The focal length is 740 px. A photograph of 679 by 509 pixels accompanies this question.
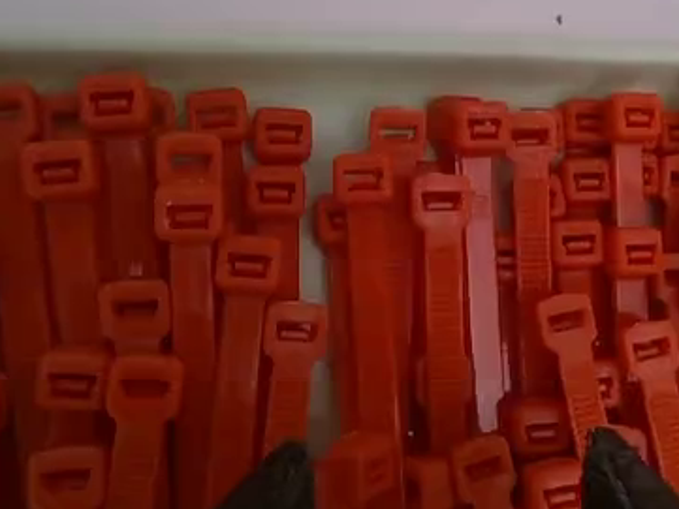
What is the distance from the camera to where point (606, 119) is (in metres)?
0.122

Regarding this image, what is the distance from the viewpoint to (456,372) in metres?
0.115

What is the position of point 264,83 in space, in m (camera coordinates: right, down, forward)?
(-0.012, -0.028, 0.120)

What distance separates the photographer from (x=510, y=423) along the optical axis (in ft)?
0.380

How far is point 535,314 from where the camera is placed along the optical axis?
0.116 meters

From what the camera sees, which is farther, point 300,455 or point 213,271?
point 213,271

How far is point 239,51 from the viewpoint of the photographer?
0.117 meters

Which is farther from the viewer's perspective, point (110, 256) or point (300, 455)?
point (110, 256)

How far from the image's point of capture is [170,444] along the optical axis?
0.364ft

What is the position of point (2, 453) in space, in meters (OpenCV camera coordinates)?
(-0.045, 0.027, 0.109)

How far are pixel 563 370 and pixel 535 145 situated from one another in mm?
38

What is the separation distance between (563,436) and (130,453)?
6.4 centimetres

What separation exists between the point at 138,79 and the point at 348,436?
0.062 m

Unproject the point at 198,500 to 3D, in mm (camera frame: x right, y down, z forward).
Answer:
(-20, 35, 110)

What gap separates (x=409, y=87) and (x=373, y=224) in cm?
2.5

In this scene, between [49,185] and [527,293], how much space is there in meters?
0.073

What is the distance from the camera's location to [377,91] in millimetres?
122

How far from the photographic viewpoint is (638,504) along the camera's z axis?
0.232 feet

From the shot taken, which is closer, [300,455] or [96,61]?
[300,455]

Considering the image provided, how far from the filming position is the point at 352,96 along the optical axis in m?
0.122
